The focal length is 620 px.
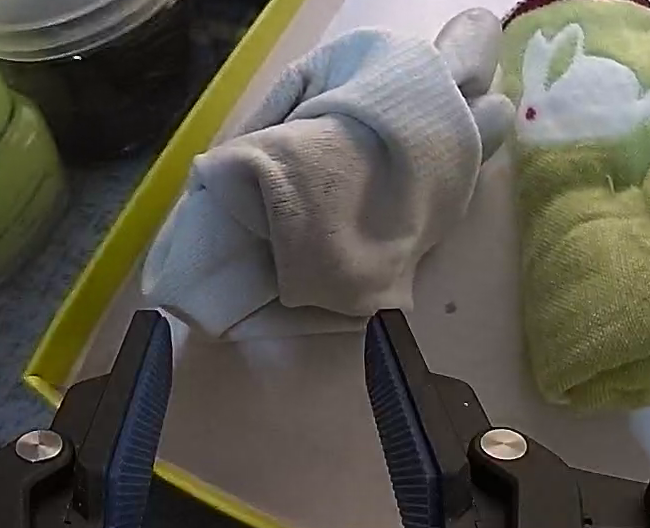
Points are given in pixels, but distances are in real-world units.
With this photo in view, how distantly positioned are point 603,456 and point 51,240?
159 millimetres

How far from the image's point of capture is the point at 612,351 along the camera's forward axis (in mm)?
115

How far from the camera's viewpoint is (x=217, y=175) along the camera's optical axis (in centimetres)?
11.4

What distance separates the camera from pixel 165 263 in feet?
0.417

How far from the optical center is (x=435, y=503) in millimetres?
77

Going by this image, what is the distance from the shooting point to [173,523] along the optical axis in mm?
128

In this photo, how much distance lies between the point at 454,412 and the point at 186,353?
3.13 inches

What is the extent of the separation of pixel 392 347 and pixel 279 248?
0.030 metres

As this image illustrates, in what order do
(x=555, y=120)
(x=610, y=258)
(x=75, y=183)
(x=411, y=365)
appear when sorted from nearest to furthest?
(x=411, y=365)
(x=610, y=258)
(x=555, y=120)
(x=75, y=183)

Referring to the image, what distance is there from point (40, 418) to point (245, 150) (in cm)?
8.7

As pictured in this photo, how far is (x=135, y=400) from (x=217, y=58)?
134 millimetres

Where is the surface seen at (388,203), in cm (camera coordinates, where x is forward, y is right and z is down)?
(12.3, 1.3, -1.2)

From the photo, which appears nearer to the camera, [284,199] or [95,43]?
[284,199]

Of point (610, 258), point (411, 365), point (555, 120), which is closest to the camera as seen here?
point (411, 365)

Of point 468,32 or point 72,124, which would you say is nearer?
point 468,32

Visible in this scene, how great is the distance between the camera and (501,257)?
6.16 inches

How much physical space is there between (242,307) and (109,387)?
1.56 inches

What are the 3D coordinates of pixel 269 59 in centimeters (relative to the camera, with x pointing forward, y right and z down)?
(16.9, -1.5, -5.8)

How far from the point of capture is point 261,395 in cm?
14.3

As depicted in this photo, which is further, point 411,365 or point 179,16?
point 179,16

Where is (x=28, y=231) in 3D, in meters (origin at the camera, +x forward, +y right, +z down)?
(0.157, -0.082, -0.007)

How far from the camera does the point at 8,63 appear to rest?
136 mm

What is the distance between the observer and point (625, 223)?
0.126 metres
